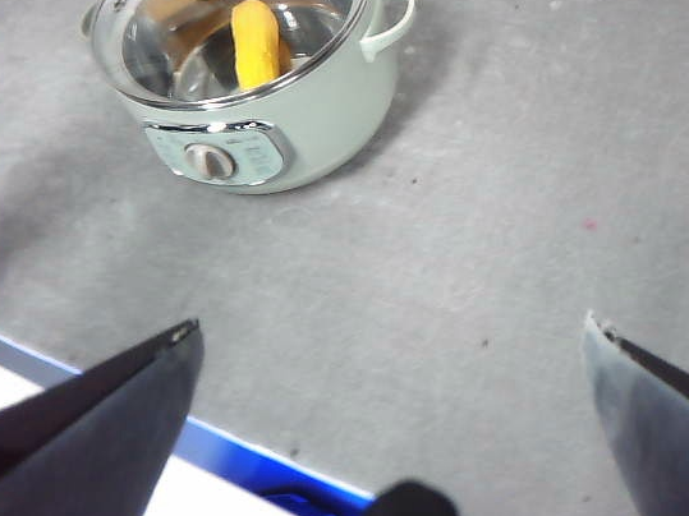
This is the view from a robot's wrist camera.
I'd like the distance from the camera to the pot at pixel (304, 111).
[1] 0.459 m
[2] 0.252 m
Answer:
1
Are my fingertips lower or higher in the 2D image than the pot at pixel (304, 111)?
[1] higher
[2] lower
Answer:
2
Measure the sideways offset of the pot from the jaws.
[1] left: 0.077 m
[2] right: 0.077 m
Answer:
1
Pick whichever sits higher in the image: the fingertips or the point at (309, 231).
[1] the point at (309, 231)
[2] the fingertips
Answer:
1
